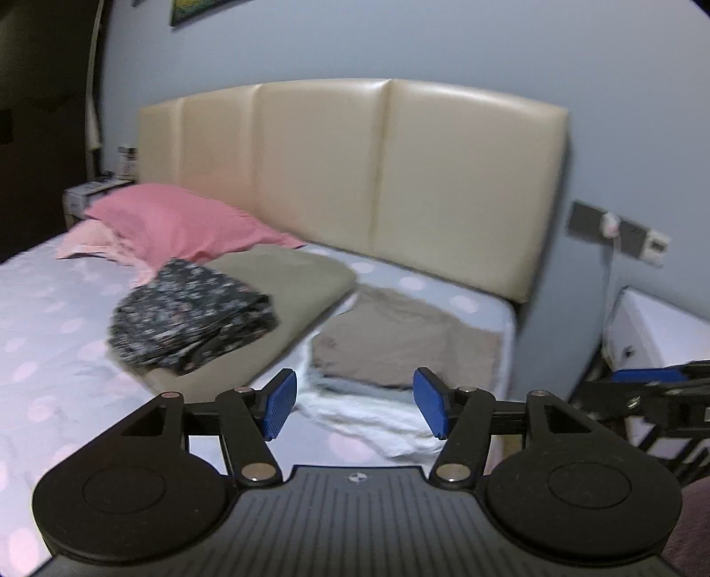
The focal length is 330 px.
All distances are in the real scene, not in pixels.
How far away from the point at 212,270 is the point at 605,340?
108.1 centimetres

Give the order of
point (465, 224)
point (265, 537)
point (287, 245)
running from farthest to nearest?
point (287, 245)
point (465, 224)
point (265, 537)

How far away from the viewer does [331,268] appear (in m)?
0.736

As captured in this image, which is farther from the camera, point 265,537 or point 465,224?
point 465,224

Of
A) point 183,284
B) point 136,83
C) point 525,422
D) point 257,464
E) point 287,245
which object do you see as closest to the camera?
point 257,464

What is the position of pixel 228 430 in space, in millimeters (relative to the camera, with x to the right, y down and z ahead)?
(-33, 34, 76)

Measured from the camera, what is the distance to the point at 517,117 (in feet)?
2.110

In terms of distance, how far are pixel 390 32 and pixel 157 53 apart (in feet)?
4.321

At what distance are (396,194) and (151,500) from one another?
2.922ft

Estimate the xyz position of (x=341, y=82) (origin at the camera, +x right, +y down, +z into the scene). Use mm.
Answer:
(-44, -607, 797)

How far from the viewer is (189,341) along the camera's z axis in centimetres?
44.1

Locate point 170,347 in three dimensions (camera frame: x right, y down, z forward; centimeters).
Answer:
(-26.6, 7.2, 41.6)

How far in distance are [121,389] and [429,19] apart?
1.152 m

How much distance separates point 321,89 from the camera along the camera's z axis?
82.4 centimetres

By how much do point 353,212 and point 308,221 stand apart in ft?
0.540

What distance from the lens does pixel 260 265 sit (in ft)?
2.314

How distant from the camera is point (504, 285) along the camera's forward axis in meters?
0.835

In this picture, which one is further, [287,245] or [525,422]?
[287,245]

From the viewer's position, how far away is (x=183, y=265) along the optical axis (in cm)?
59.2

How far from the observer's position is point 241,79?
3.358ft

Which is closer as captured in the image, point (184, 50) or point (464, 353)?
point (464, 353)

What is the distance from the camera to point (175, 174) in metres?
1.244

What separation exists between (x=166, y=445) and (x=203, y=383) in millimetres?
409
